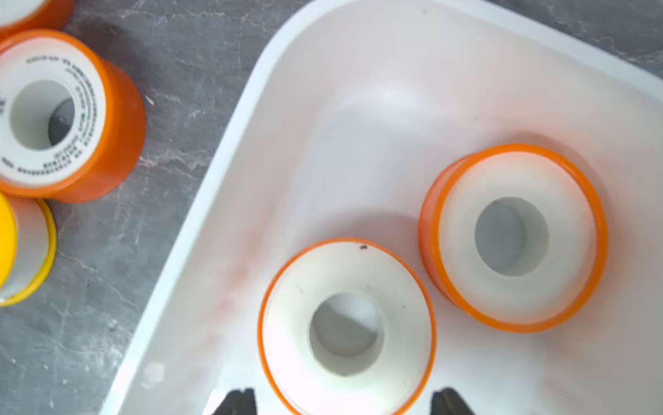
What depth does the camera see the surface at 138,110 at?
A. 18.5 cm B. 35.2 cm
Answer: A
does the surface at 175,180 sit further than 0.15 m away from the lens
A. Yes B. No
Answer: A
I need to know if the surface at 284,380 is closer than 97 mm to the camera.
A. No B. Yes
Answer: A
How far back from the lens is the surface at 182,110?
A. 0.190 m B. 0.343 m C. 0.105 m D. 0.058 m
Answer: A
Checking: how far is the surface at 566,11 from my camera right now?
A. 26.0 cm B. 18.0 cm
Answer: B
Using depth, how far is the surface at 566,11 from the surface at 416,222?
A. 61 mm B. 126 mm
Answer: B
